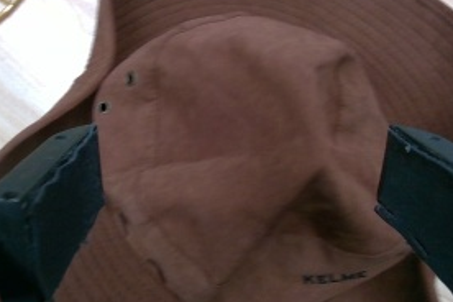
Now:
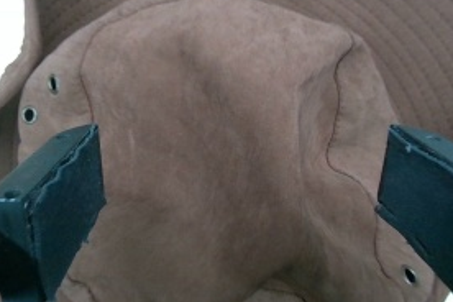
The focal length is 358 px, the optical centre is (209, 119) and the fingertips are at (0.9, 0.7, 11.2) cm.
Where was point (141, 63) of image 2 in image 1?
[203, 57]
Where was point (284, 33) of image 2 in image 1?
[301, 38]
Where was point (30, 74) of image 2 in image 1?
[106, 75]
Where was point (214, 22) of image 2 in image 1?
[253, 31]
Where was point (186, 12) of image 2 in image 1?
[231, 26]
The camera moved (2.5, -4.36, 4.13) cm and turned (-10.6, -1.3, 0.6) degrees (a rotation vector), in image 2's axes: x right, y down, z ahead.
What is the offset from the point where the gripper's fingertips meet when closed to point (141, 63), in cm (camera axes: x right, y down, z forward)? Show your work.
Same point in image 1: (203, 57)
Lens distortion: small
With the camera's turn undone = (203, 57) rotated by (10.6, 1.3, -0.6) degrees = (210, -14)
Shift in y = -14 - 63 = -77 px
Pixels from centre = -14 - 119 = -133 px
Depth = (focal length × move down - pixels from centre × move ahead) / shift = (358 × (-4.36) - (-133) × 4.13) / (-77) = (-1560.88 - (-549.29)) / (-77) = -1011.59 / (-77) = 13.1 cm
Right of the camera = (x - centre x) × depth / focal length = (141 - 209) × 13.1 / 358 = -2.5 cm
Down from the camera = (y - centre y) × depth / focal length = (63 - 119) × 13.1 / 358 = -2.0 cm
Offset = (right, down, depth) - fingertips = (-2.5, -2.0, 13.1) - (0.9, 0.7, 11.2) = (-3.4, -2.7, 1.9) cm
Between the fingers? no
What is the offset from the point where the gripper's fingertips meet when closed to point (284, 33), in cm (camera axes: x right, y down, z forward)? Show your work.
Same point in image 1: (301, 38)
Lens distortion: small
With the camera's turn undone = (301, 38) rotated by (10.6, 1.3, -0.6) degrees = (315, -37)
Shift in y = -37 - 33 = -70 px
Pixels from centre = -37 - 119 = -156 px
Depth = (focal length × move down - pixels from centre × move ahead) / shift = (358 × (-4.36) - (-156) × 4.13) / (-70) = (-1560.88 - (-644.28)) / (-70) = -916.6 / (-70) = 13.1 cm
Right of the camera = (x - centre x) × depth / focal length = (284 - 209) × 13.1 / 358 = 2.7 cm
Down from the camera = (y - centre y) × depth / focal length = (33 - 119) × 13.1 / 358 = -3.1 cm
Offset = (right, down, depth) - fingertips = (2.7, -3.1, 13.1) - (0.9, 0.7, 11.2) = (1.8, -3.8, 1.9) cm
Between the fingers? no
